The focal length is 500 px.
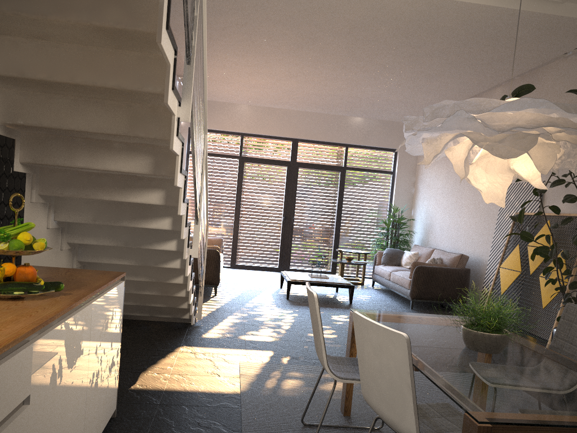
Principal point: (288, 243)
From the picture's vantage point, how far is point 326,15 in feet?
17.2

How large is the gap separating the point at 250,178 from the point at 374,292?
12.2ft

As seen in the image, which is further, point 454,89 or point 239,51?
point 454,89

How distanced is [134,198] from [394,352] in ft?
6.39

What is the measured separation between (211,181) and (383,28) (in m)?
5.97

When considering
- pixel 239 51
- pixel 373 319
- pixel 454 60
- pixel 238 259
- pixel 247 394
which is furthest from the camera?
pixel 238 259

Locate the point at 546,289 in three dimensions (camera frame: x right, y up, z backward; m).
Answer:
(2.98, -0.53, -5.76)

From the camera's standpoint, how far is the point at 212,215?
35.3 feet

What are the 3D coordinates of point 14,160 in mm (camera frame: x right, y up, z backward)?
(-1486, 454, -2709)

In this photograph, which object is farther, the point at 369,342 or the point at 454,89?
the point at 454,89

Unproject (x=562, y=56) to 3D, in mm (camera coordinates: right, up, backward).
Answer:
(3352, 2294, -6114)

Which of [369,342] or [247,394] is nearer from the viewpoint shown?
[369,342]

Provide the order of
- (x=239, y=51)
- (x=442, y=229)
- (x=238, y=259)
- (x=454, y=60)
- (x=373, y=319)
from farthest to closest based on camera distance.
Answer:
(x=238, y=259), (x=442, y=229), (x=239, y=51), (x=454, y=60), (x=373, y=319)

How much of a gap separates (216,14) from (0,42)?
3.75 m

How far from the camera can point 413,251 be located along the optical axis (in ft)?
31.3

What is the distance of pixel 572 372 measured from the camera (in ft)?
7.53

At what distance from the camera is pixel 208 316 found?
19.7ft

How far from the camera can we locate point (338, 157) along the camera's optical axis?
11.0m

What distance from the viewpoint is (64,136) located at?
9.09ft

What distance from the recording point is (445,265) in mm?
7871

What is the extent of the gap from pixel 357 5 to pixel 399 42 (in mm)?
1113

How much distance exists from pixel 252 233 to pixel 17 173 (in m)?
8.13

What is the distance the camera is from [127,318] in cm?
549
